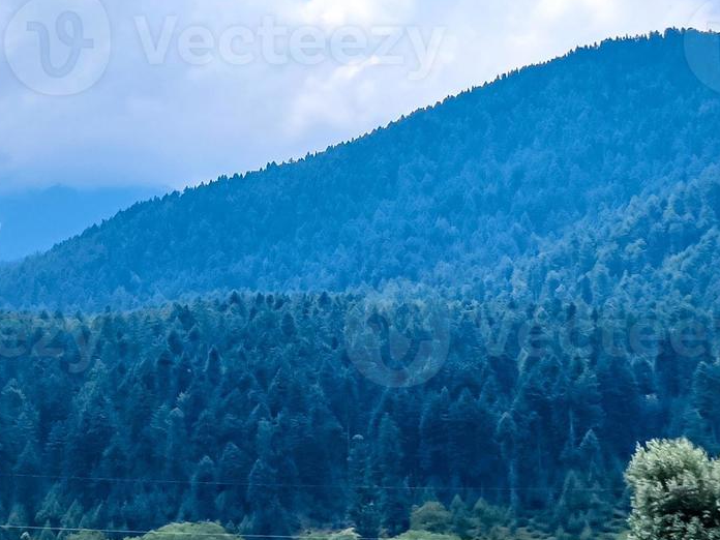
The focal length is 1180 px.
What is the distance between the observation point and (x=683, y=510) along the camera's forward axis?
28636 mm

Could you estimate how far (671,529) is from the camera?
2841 centimetres

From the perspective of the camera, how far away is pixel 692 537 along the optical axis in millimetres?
28033

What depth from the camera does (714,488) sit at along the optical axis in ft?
93.6

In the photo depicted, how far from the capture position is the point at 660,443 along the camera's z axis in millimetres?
29848

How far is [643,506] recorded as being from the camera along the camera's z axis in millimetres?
29022
